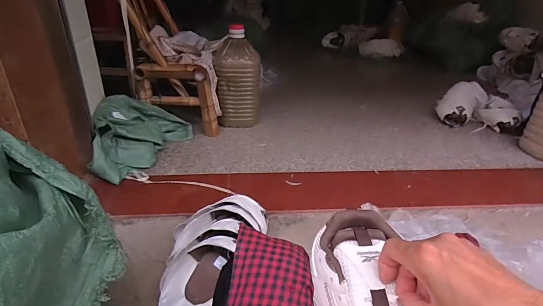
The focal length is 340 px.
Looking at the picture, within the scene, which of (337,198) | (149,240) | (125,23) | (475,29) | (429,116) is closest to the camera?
(149,240)

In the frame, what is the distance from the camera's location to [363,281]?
34.5cm

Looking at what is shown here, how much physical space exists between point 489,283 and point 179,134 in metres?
1.27

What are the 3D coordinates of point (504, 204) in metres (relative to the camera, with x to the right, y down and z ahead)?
(0.723, 0.159, 1.064)

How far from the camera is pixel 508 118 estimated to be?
141.6 centimetres

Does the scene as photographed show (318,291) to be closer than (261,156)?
Yes

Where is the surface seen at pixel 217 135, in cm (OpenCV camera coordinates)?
(-22.2, -7.3, 141.1)

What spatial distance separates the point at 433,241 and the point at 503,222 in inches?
35.30

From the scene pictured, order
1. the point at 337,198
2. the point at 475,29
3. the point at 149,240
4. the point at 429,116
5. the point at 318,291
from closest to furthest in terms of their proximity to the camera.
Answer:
the point at 318,291
the point at 149,240
the point at 337,198
the point at 429,116
the point at 475,29

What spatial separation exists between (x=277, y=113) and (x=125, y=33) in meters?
0.73

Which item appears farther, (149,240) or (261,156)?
(261,156)

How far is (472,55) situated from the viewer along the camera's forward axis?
2.19 metres

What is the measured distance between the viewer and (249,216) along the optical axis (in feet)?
2.83

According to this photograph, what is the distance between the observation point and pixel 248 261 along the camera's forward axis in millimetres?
385

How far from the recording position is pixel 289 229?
0.98m

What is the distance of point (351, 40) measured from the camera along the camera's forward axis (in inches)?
104.86

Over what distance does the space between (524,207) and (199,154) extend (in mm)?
1081

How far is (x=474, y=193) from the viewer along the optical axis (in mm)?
1109

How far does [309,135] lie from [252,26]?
164.1cm

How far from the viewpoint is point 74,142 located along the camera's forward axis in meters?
1.04

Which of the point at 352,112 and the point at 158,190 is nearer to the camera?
the point at 158,190

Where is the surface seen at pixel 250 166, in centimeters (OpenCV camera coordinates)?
(-7.4, 4.9, 121.5)

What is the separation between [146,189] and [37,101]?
388 millimetres
